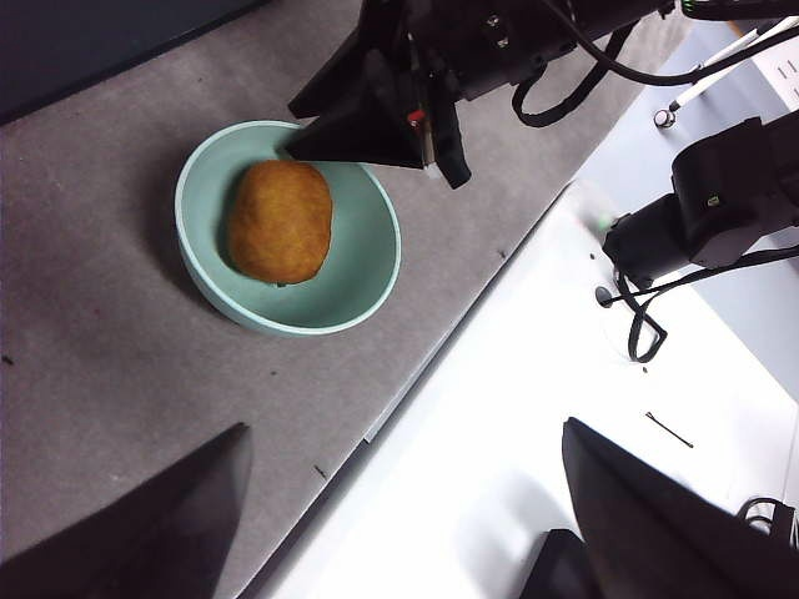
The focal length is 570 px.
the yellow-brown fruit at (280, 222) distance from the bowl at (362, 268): 6 cm.
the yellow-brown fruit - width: 6 cm.
